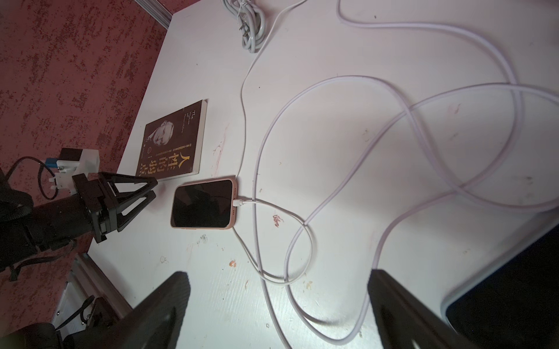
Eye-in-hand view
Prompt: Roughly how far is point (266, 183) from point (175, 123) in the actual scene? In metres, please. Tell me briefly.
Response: Measured in 3D, the distance from point (266, 183) to point (175, 123) is 0.278 metres.

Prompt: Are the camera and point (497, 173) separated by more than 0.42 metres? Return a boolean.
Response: false

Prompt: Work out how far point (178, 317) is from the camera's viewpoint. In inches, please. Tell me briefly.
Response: From where the picture was taken, point (178, 317) is about 3.4 inches away.

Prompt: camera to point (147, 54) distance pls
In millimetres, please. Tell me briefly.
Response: Seen from the camera, point (147, 54) lies at a depth of 642 millimetres.

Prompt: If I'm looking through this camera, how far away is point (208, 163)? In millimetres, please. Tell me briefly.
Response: Relative to the camera, point (208, 163) sits at a depth of 372 millimetres.

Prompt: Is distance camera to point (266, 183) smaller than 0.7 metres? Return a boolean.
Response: true

